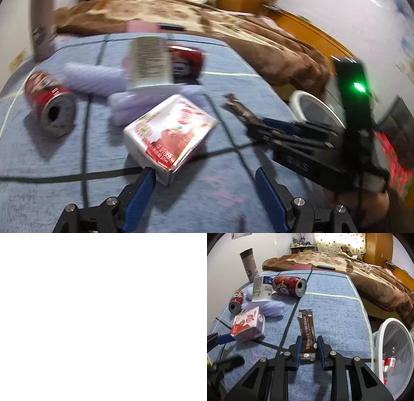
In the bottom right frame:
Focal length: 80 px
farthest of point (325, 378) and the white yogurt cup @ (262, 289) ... the white yogurt cup @ (262, 289)
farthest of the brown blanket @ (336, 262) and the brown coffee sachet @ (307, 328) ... the brown blanket
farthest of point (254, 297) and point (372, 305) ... point (372, 305)
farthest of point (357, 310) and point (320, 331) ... point (357, 310)
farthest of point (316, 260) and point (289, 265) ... point (316, 260)
